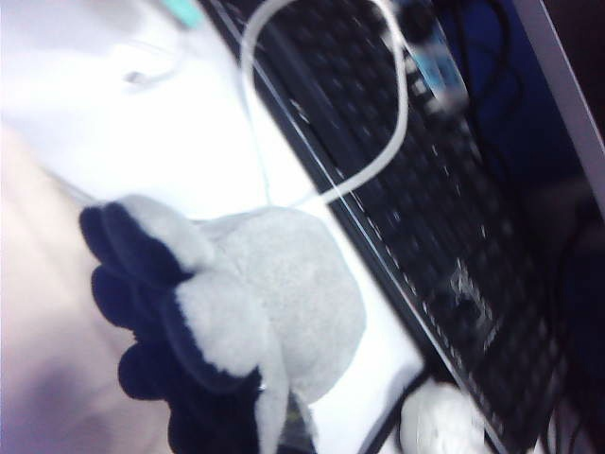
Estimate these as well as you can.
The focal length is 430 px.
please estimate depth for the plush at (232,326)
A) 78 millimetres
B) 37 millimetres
A
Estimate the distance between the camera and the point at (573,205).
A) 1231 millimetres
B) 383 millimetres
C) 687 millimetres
B
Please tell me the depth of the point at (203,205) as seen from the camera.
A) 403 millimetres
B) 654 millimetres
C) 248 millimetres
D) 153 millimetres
C
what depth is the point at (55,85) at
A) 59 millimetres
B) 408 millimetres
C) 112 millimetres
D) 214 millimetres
D
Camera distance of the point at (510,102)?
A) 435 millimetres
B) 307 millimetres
A
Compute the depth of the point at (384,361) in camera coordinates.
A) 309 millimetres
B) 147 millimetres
A
